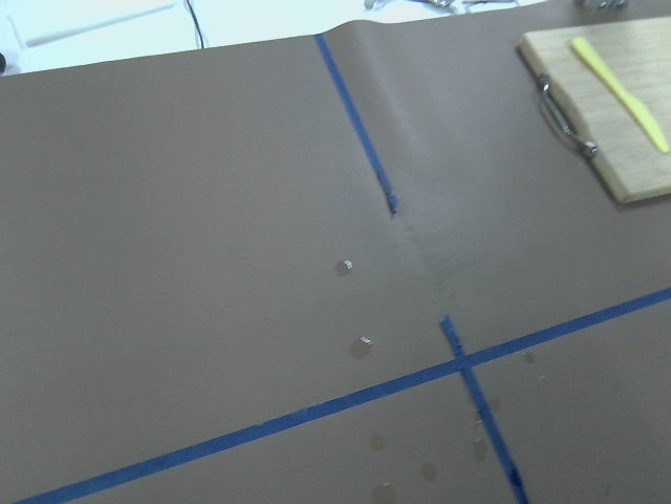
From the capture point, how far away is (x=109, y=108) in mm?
480

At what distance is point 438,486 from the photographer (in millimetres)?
355

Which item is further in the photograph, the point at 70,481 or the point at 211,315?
the point at 211,315

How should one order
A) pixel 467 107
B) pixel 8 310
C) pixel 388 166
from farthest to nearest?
pixel 467 107 → pixel 388 166 → pixel 8 310

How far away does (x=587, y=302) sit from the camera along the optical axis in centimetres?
44.0

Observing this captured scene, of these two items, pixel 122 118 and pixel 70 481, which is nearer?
pixel 70 481

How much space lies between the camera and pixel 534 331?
0.42 metres

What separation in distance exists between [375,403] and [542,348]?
0.15m

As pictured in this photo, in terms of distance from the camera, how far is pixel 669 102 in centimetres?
55.5

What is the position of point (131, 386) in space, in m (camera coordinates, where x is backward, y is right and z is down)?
(-0.362, -0.152, 0.098)

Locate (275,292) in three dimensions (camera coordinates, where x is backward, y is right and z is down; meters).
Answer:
(-0.410, -0.051, 0.032)

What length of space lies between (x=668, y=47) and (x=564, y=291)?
0.39m

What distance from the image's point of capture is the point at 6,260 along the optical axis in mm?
396

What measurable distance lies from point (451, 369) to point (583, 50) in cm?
42.1

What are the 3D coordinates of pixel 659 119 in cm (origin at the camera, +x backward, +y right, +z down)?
(-54.0, 36.0, -15.1)

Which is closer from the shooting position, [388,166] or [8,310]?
[8,310]

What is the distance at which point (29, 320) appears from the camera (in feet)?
1.23

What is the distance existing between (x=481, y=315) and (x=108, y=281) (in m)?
0.31

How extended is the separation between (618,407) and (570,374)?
4.4 cm

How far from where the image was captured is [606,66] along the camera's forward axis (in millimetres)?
561

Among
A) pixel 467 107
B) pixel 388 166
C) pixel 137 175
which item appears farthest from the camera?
pixel 467 107

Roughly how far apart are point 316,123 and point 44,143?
0.845 ft

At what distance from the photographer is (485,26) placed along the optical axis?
1.985ft
